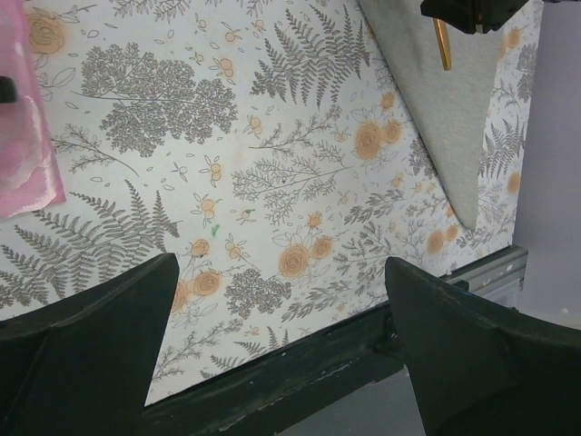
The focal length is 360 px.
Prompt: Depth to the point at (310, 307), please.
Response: 45.0 cm from the camera.

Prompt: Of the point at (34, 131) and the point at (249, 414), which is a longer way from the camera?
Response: I'd go with the point at (249, 414).

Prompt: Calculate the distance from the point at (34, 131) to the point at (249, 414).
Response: About 38.3 cm, straight-line.

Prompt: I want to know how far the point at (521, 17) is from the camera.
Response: Somewhere near 53.3 cm.

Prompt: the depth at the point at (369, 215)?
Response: About 46.5 cm from the camera.

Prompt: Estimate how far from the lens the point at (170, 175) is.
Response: About 32.5 cm from the camera.

